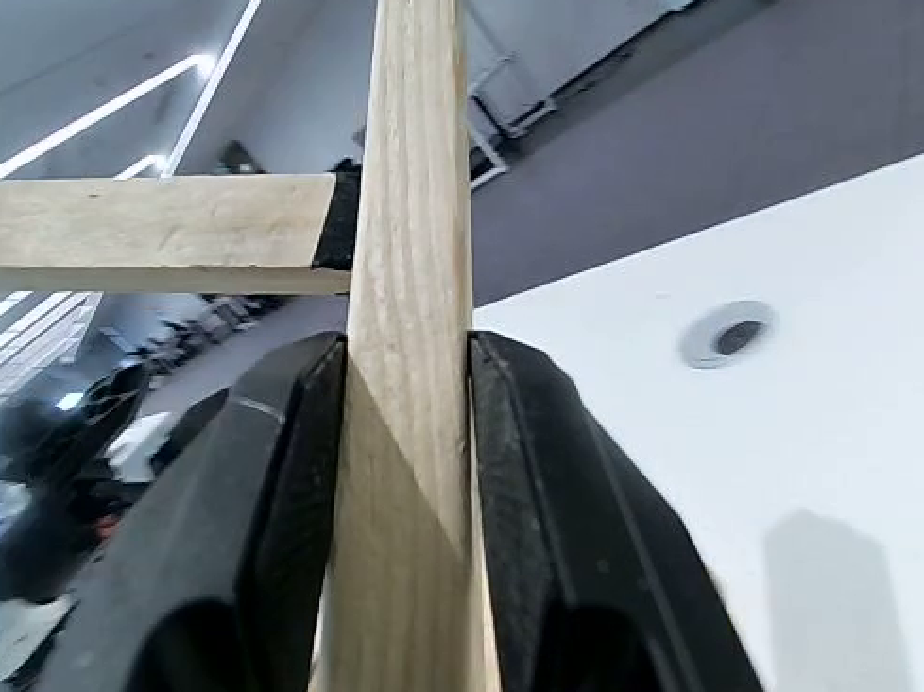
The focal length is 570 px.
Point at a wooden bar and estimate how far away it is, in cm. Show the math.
Pixel: (193, 233)
Opposite edges: (85, 180), (85, 290)
Size in pixels = 290 - 180 = 110 px
Physical size: about 2.7 cm
Distance = focal length * physical size / size in pixels = 570 * 2.7 / 110 = 14.0 cm
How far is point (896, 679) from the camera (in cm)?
16.4
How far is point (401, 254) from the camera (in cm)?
10.4
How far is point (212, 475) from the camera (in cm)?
6.1
